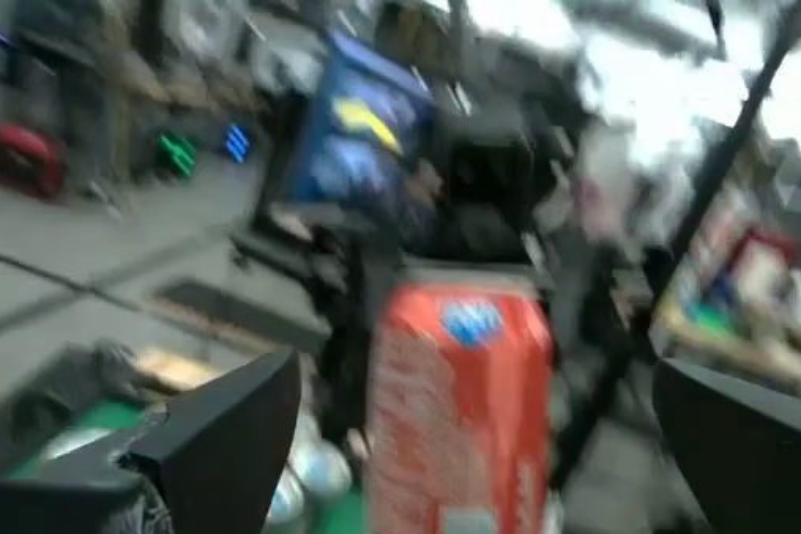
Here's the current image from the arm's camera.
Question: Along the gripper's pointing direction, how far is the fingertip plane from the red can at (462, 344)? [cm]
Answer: 5 cm

